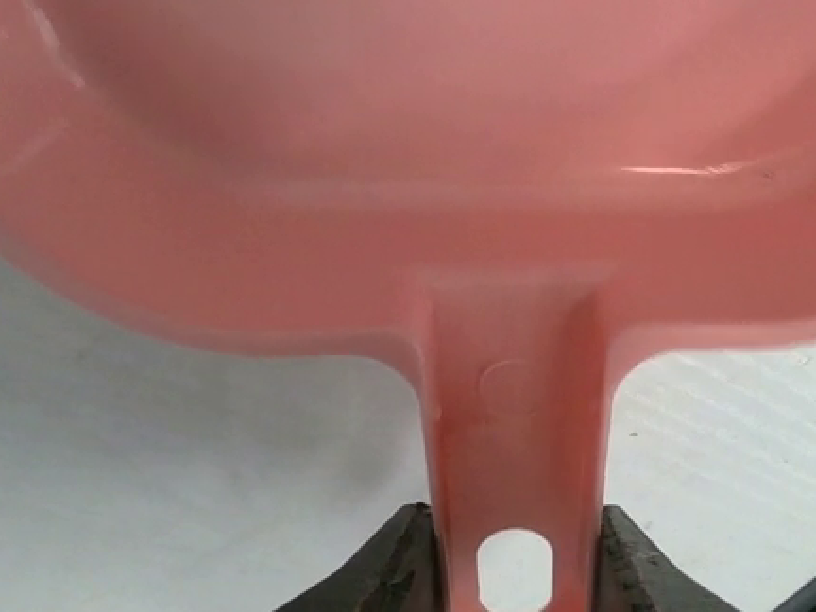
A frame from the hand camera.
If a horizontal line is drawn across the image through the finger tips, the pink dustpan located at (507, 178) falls above it.
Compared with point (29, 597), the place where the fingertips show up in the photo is higher.
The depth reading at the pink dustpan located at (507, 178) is 12.3 centimeters.
